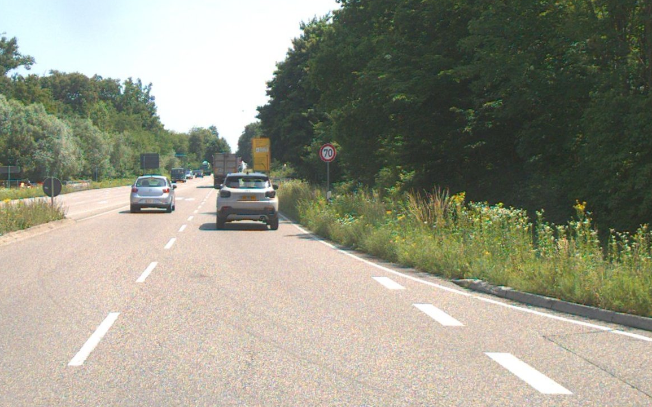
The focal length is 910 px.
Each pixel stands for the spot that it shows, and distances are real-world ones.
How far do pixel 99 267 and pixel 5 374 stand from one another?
822 centimetres

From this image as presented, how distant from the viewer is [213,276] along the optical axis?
553 inches

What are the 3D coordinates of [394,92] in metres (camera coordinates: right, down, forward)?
(2.12, -3.31, 28.54)

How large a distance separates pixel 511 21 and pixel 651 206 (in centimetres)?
705

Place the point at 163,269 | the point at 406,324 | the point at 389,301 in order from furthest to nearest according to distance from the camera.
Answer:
the point at 163,269 > the point at 389,301 > the point at 406,324

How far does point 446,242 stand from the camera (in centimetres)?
1601

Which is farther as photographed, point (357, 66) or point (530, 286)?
point (357, 66)

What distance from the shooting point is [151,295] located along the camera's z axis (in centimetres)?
1162

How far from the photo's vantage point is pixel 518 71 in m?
23.1

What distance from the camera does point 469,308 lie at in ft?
37.0

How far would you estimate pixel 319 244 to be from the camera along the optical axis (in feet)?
68.0

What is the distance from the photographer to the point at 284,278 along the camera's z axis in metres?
14.0

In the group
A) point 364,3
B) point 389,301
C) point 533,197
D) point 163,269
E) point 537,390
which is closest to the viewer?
point 537,390

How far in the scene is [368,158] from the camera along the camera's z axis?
65782 mm

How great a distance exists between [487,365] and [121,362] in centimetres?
308

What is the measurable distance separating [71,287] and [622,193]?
12672 millimetres

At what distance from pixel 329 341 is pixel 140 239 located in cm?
1344

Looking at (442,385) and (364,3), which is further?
(364,3)

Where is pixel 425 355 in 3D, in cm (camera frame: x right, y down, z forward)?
(87, 128, 819)

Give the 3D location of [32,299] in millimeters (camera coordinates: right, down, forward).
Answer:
(-3627, 1129, 11058)

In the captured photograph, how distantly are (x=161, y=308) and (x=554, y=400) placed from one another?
5.23 m

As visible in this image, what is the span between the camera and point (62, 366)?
7220 mm

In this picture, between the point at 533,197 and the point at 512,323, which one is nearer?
the point at 512,323
